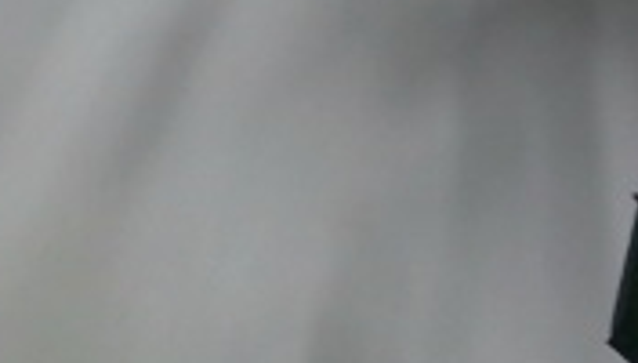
Now find how far the spot at pixel (349, 215) is from the spot at pixel (16, 284).
A. 5.1 inches
B. 3.2 inches
C. 2.1 inches
D. 1.3 inches
B
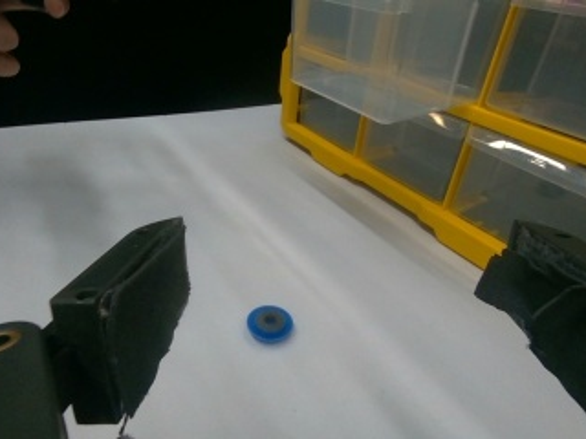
Now find how far the spot at pixel (442, 297) is from the spot at pixel (495, 145).
A. 2.4 inches
B. 4.8 inches
C. 9.7 inches
D. 19.4 inches
B
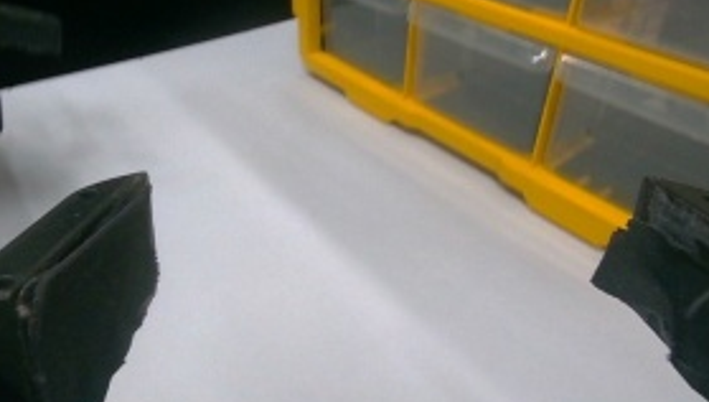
Now find how far the cabinet seen at (557, 31) is from the spot at pixel (321, 293).
A. 5.3 inches
B. 7.8 inches
B
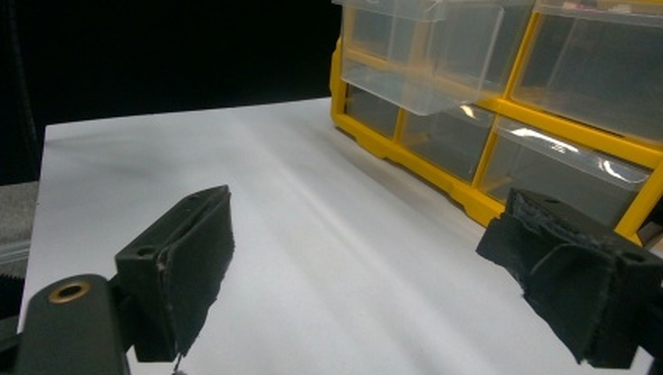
Now find how far the organiser seen at (437, 177) is from the spot at pixel (197, 211).
A. 42.0 inches
B. 13.5 inches
C. 23.8 inches
B
